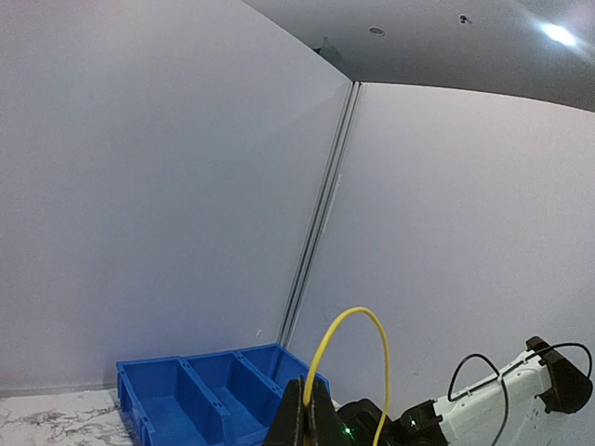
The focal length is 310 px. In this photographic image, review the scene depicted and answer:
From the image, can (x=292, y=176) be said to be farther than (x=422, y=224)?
Yes

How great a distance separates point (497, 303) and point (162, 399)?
810 millimetres

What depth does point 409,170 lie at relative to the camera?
2.667 ft

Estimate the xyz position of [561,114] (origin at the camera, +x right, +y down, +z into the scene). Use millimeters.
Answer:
(623, -276, 543)

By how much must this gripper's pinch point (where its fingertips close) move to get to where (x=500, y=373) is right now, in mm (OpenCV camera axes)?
(300, 168, 286)

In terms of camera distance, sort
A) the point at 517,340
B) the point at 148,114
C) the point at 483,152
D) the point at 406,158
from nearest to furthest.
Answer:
the point at 148,114 → the point at 517,340 → the point at 483,152 → the point at 406,158

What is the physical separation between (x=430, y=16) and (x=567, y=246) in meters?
1.999

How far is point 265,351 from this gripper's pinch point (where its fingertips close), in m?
0.782

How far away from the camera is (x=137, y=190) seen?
0.565 meters

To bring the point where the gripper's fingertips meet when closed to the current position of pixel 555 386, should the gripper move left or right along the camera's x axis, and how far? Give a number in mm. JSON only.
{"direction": "right", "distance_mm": 355}

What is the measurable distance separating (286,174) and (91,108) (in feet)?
1.731

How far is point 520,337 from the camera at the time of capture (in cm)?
57.4

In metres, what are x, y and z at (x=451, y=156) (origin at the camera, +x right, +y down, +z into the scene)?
(0.383, -0.188, 0.738)

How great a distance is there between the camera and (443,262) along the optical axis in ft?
2.379

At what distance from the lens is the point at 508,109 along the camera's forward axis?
639 millimetres

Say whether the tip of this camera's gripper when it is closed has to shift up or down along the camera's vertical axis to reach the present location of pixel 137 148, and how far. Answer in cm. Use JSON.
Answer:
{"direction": "up", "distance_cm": 21.1}

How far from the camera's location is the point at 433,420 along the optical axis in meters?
0.371

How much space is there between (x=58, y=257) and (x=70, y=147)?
209 mm

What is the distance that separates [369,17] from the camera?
2.029 meters

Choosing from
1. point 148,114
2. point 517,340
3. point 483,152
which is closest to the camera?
point 148,114

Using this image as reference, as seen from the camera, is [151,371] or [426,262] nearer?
[151,371]

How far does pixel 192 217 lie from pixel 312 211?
40.6 centimetres

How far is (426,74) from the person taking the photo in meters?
2.624

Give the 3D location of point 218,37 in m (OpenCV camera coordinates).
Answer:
(-0.187, -0.419, 0.583)

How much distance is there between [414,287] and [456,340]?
179 mm

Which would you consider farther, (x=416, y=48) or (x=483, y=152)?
(x=416, y=48)

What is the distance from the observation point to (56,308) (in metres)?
0.481
